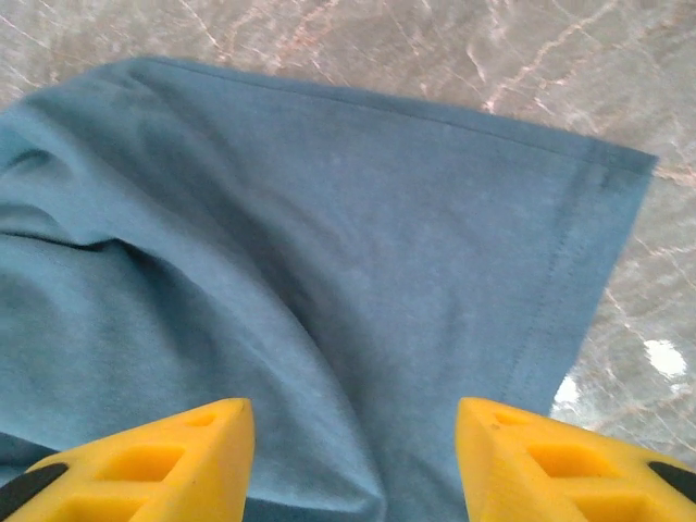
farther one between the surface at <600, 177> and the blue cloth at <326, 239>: The blue cloth at <326, 239>
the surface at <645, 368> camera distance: 15 cm
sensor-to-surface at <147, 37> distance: 16 cm
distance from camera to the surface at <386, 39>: 14 cm
